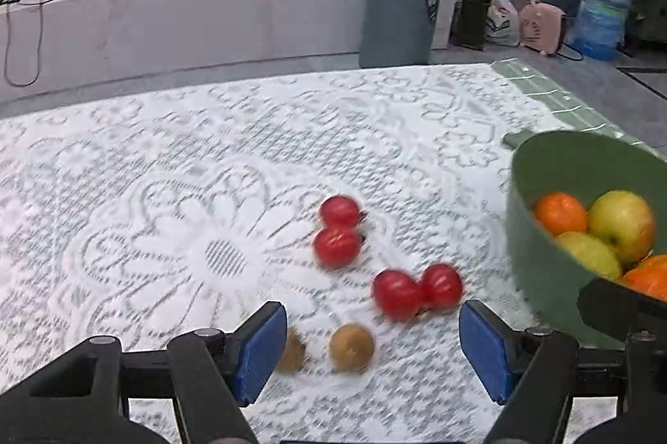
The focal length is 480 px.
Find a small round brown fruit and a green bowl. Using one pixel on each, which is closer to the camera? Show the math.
Small round brown fruit: pixel (353, 346), depth ≈ 26.3 cm
Green bowl: pixel (586, 166), depth ≈ 39.0 cm
Depths: 26.3 < 39.0
Answer: small round brown fruit
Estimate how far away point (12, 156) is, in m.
0.390
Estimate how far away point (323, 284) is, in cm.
32.7
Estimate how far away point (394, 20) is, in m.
1.528
